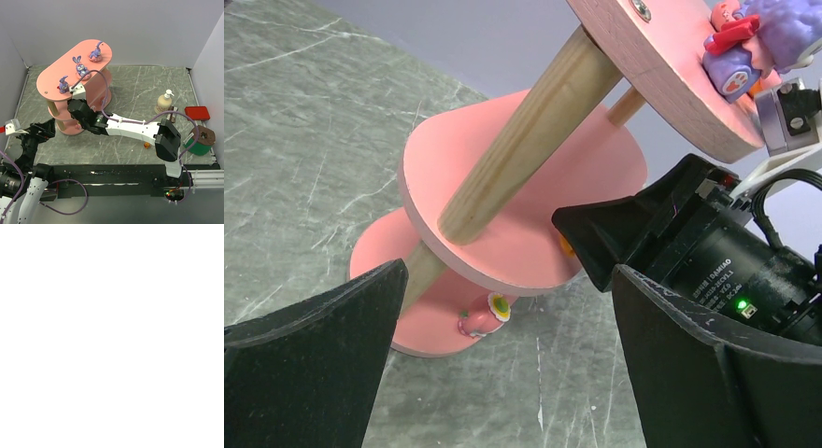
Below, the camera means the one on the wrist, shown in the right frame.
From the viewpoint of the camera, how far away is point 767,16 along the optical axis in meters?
0.164

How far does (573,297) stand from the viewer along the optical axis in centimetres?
57.0

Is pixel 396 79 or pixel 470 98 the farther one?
pixel 470 98

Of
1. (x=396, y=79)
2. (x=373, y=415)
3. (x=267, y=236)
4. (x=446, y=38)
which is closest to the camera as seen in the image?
(x=373, y=415)

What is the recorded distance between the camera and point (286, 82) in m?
0.485

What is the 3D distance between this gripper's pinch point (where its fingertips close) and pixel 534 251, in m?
0.135

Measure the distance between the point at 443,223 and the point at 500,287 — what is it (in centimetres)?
6.1

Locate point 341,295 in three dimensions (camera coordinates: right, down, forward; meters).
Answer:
(-0.051, 0.020, 0.104)

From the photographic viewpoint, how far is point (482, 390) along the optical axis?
40.6 cm

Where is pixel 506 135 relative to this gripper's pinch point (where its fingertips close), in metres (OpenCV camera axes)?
(-0.002, -0.065, 0.041)

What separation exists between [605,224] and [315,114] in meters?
0.432

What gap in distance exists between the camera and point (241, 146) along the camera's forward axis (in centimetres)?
40.5

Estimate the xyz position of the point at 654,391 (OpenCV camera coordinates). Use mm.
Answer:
(36, 45, 99)

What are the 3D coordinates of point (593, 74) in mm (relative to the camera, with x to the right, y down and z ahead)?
(31, -66, 157)

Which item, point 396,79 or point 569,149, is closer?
point 569,149

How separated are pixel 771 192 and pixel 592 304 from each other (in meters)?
0.401

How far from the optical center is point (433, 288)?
40.7 cm

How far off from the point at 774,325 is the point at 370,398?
187mm

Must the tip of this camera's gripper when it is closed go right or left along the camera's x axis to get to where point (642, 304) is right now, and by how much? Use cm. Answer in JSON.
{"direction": "right", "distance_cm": 4.2}

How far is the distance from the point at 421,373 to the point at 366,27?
0.605 m

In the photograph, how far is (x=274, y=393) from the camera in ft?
0.239

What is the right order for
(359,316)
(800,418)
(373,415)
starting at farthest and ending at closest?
(373,415), (359,316), (800,418)

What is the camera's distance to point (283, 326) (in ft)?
0.265

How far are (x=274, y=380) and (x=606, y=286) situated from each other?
0.645ft

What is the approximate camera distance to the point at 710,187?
19.1cm

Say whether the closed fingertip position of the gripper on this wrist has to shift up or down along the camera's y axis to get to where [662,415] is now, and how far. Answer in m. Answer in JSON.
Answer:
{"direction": "down", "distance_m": 0.031}

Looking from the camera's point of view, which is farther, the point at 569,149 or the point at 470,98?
the point at 470,98
